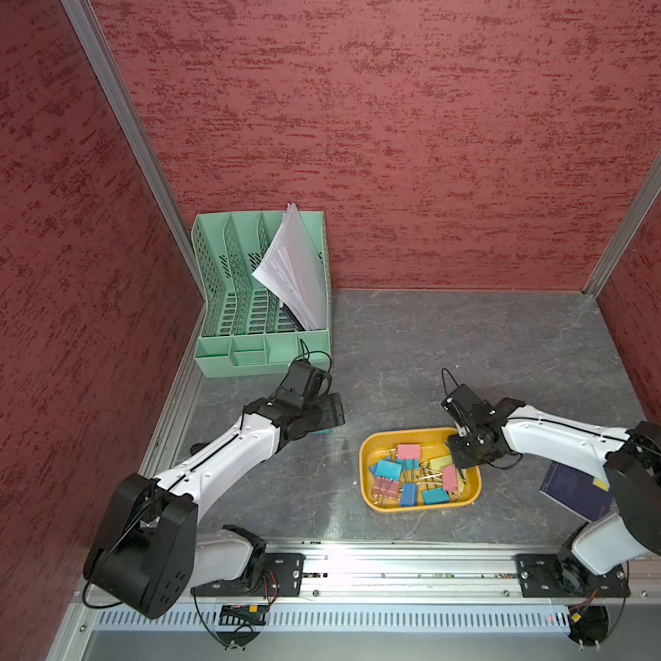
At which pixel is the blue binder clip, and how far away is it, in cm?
(409, 491), 83.5 cm
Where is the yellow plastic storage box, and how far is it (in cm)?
(400, 469), 83.8 cm
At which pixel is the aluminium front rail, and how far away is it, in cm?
(466, 574), 76.9 cm
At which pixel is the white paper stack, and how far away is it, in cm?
(293, 268), 95.8 cm
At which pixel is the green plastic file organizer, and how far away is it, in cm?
(265, 276), 90.1 cm
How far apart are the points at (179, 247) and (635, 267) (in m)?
1.237
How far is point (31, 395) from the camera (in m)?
0.640
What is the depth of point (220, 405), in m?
0.990
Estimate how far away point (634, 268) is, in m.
1.069
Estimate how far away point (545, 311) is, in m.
1.189
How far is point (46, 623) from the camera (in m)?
0.674
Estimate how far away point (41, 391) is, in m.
0.659
